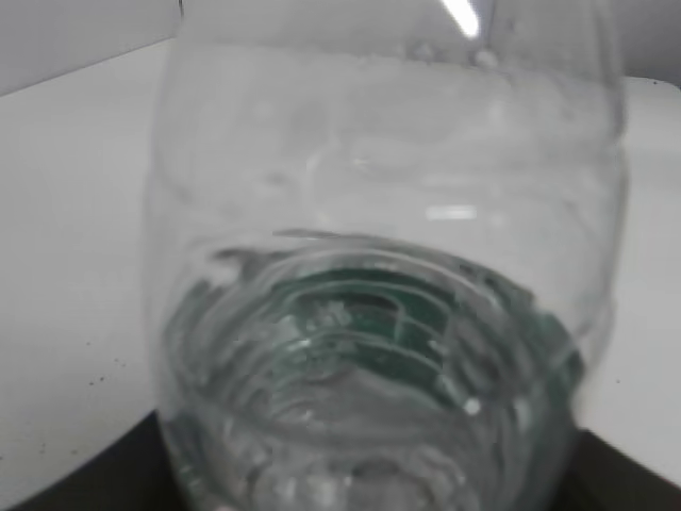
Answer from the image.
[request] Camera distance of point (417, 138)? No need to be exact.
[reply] Estimated at 38 cm.
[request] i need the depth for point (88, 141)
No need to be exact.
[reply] That's 36 cm.
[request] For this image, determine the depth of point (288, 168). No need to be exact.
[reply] I'd say 33 cm.
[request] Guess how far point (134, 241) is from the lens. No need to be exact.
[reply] It's about 26 cm away.
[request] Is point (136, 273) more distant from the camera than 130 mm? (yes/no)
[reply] yes
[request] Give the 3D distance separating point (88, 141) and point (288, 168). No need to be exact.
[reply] It's about 14 cm.
